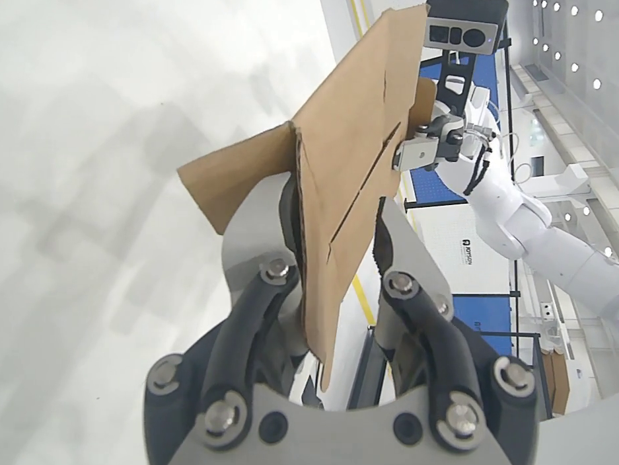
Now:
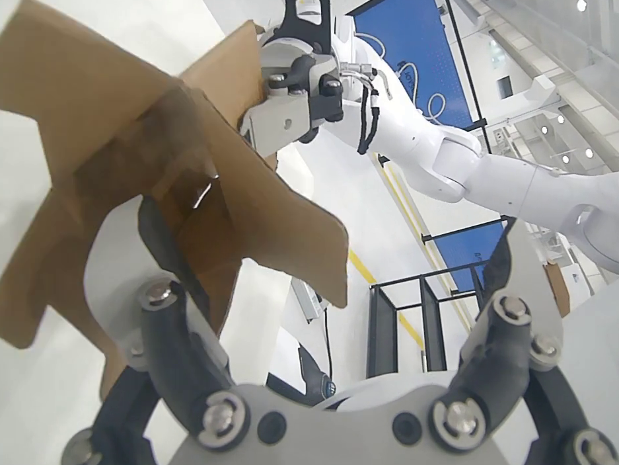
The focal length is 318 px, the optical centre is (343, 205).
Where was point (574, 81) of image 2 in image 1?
[607, 177]
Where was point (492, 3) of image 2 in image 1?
[542, 85]
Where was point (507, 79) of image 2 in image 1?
[540, 159]
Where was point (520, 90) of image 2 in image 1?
[551, 172]
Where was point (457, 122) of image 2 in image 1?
hidden
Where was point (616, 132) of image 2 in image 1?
out of view
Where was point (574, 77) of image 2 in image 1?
[608, 174]
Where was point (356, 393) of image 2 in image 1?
hidden
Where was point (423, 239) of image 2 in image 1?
hidden
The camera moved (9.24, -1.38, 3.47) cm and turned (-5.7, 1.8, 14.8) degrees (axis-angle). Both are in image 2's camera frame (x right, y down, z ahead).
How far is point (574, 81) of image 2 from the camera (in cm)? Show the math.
Match in image 1: (607, 177)
Lens distortion: too large to triangulate
Depth ≈ 492.6 cm
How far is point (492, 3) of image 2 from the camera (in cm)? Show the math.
Match in image 1: (542, 85)
Lens distortion: too large to triangulate
Depth ≈ 567.3 cm
